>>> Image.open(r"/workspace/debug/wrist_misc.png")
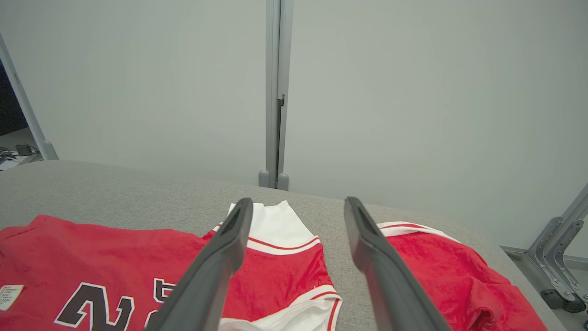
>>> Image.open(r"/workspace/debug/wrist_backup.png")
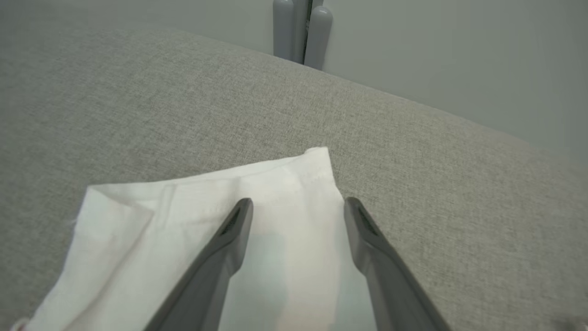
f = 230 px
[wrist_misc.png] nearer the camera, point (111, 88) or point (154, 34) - Point (154, 34)
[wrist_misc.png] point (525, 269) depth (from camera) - 30.9 inches
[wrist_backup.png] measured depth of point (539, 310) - 3.4 inches
